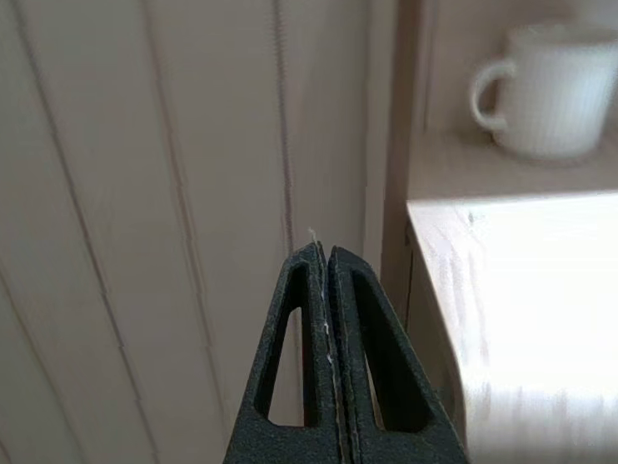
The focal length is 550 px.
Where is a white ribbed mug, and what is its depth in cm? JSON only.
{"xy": [556, 70], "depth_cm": 45.5}
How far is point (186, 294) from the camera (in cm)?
75.2
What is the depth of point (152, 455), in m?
0.977
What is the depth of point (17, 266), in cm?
71.6
